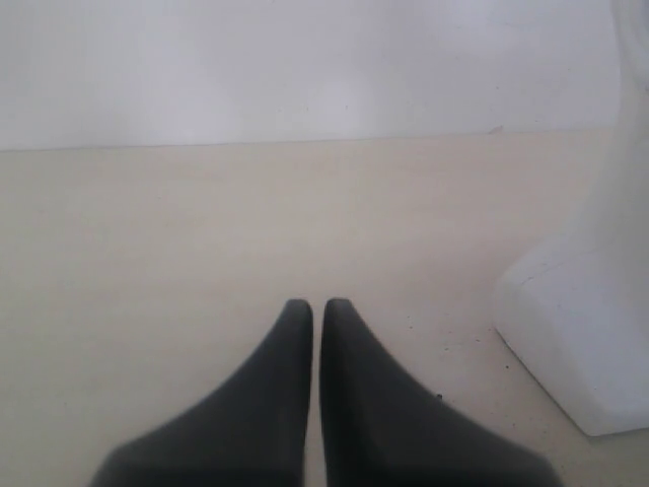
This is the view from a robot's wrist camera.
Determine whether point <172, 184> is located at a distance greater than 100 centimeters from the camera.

no

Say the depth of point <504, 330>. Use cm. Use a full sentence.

Seen from the camera, point <504, 330> lies at a depth of 30.4 centimeters.

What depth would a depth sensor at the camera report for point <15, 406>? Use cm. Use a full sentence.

Point <15, 406> lies at roughly 26.4 centimeters from the camera.

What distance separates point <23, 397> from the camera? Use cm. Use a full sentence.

The range from the camera to point <23, 397> is 27.0 centimeters.

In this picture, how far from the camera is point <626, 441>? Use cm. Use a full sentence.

Looking through the camera, point <626, 441> is about 24.3 centimeters away.

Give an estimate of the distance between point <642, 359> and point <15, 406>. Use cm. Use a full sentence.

Measured point to point, point <642, 359> and point <15, 406> are 31.7 centimeters apart.

